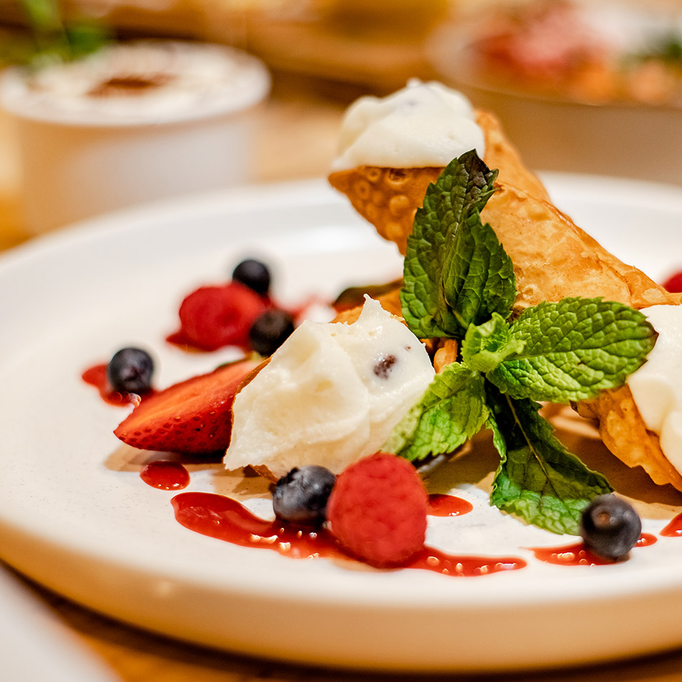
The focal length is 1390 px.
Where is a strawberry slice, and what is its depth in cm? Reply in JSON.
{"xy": [188, 413], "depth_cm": 30.0}
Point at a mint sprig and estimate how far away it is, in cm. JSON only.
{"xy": [504, 354], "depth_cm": 29.5}
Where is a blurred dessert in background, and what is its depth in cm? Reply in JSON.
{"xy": [130, 126], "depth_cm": 43.9}
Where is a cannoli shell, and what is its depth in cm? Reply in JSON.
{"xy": [543, 274], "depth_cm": 31.3}
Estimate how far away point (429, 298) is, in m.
0.308
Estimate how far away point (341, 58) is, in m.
0.597
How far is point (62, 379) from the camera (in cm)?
34.3
